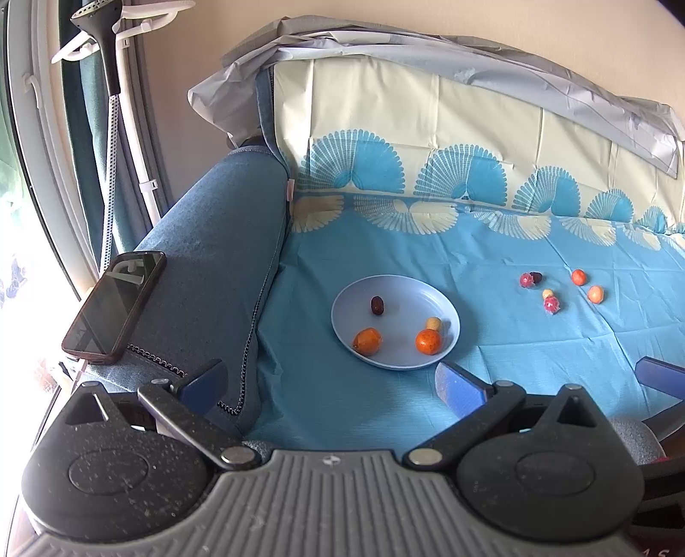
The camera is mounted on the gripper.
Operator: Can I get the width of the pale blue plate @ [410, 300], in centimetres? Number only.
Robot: 19.9
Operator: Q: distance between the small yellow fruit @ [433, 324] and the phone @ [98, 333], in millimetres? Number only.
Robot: 440
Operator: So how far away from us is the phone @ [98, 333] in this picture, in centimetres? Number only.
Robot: 24.4
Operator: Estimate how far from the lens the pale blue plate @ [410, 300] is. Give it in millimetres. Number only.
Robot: 532
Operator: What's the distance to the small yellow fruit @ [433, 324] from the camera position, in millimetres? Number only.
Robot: 468
